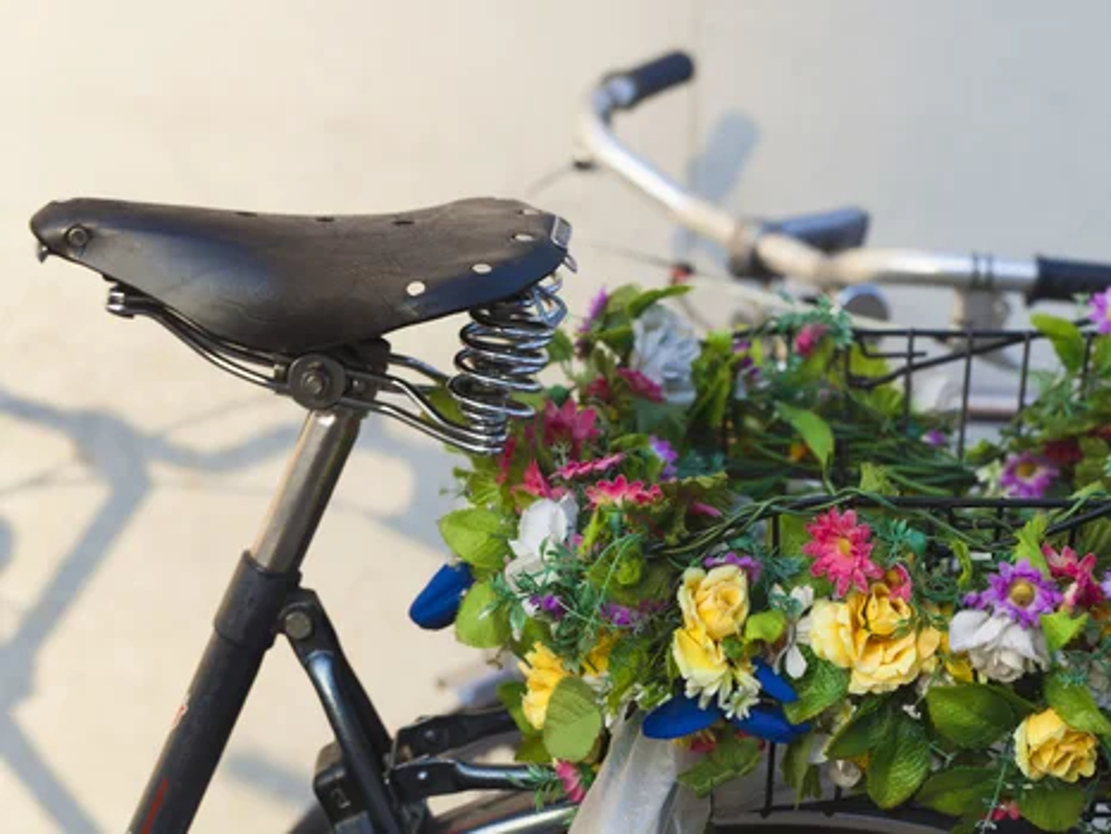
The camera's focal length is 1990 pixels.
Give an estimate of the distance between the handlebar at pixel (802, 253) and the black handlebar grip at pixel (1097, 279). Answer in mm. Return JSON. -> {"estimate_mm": 237}
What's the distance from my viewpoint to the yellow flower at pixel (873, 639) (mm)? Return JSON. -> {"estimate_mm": 1003}
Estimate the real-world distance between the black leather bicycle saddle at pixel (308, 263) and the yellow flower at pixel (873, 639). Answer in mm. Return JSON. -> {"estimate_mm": 344}
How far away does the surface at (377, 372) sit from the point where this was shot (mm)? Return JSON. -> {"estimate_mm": 1061}
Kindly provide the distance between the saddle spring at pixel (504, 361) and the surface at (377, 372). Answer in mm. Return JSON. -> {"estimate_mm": 78}
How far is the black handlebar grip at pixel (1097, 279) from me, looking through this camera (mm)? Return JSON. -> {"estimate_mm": 1484}
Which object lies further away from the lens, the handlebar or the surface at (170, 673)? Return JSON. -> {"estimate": "surface at (170, 673)"}
